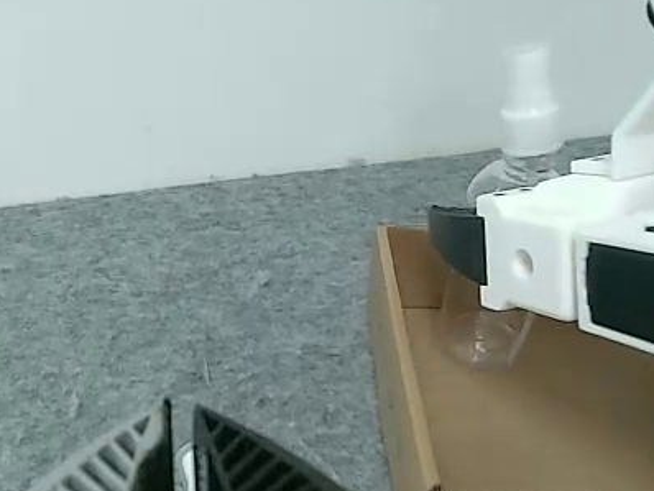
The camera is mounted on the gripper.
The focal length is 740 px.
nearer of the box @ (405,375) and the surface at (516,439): the box @ (405,375)
